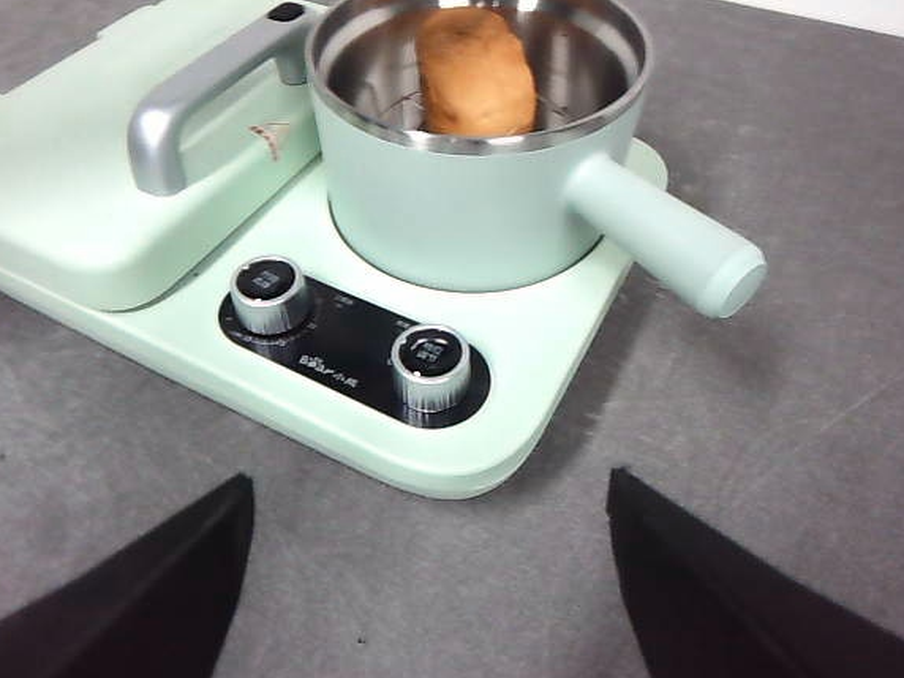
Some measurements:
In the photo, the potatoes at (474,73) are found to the right of the gripper.
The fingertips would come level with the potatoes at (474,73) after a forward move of 24 cm.
